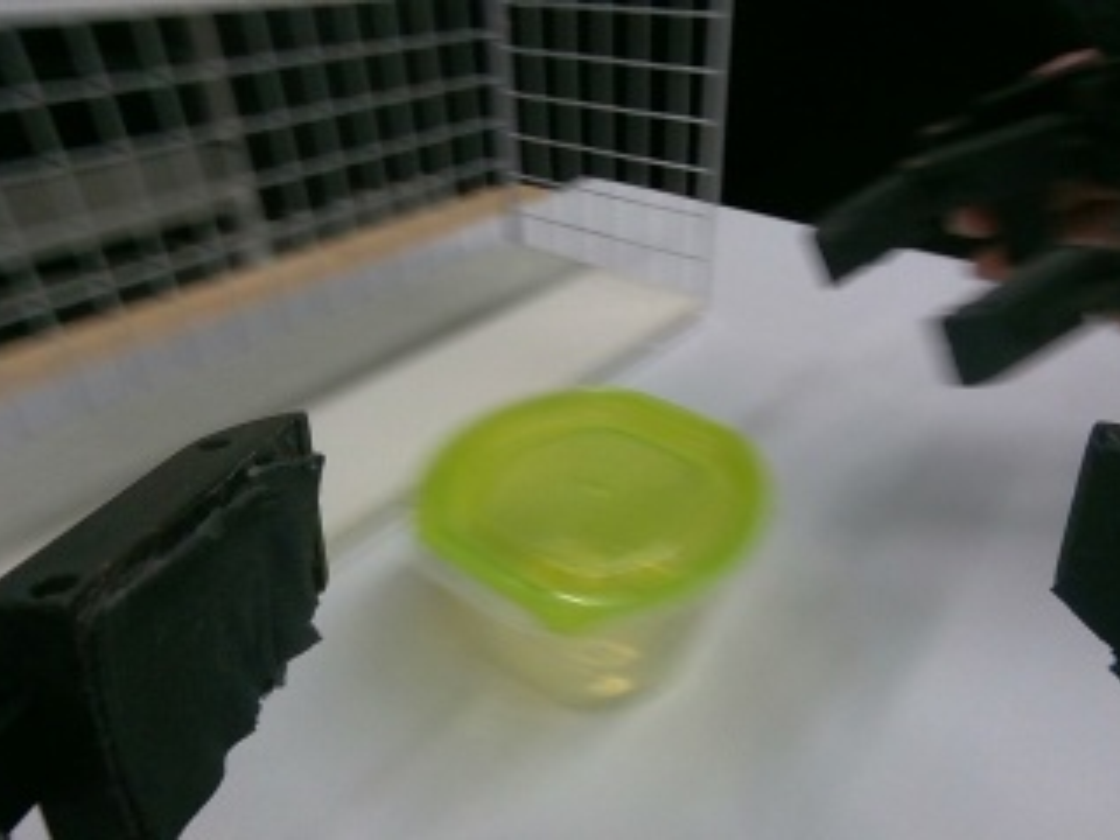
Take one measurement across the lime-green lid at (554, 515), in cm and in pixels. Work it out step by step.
Real size ≈ 10.2 cm
Endpoints: (438, 554), (750, 450)
Size in pixels = sqrt((750 - 438)^2 + (554 - 450)^2) = 329 px
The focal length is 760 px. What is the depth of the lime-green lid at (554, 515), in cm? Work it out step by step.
Distance from the camera = focal length * real size / size in pixels = 760 * 10.2 / 329 = 23.6 cm
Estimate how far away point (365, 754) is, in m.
0.223
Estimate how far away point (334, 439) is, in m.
0.331
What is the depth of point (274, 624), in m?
0.079
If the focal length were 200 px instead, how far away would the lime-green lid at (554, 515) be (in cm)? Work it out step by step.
Distance from the camera = focal length * real size / size in pixels = 200 * 10.2 / 329 = 6.2 cm
